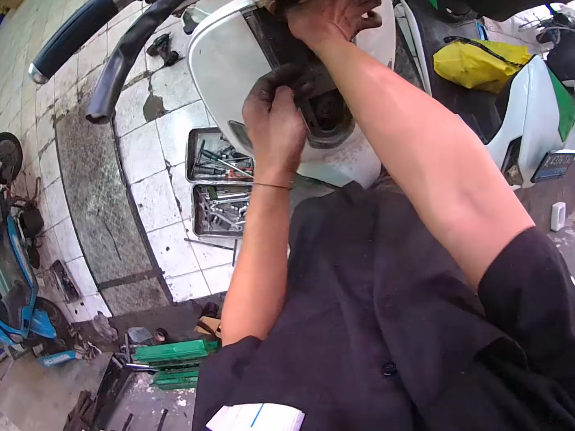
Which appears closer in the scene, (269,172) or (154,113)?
(269,172)

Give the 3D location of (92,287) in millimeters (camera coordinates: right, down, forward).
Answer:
(-1414, 504, 1343)

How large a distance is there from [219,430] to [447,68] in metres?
1.22

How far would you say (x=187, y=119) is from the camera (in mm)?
1146

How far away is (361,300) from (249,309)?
0.469 feet

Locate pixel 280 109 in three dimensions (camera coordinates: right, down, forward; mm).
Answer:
(-8, -114, 252)

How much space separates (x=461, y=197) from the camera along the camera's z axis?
0.511ft

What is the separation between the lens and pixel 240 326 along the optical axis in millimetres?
297

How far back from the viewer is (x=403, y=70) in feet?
3.71

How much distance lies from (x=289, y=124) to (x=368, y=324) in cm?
21.0

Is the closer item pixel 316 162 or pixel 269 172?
pixel 269 172

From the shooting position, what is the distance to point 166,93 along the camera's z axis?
1133mm

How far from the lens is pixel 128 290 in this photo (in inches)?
53.40

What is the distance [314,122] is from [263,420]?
48.1 centimetres

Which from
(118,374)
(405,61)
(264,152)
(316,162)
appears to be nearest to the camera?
(264,152)

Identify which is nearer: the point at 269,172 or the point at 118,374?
the point at 269,172

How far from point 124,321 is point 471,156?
1963 millimetres

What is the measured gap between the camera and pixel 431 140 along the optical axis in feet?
0.55

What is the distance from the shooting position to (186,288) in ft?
4.40

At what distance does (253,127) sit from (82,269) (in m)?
1.91

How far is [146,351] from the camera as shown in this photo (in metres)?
1.34

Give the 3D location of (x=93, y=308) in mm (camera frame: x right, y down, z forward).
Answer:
(-1490, 693, 1379)

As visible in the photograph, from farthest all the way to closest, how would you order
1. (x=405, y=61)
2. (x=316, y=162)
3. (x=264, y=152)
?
(x=405, y=61) → (x=316, y=162) → (x=264, y=152)
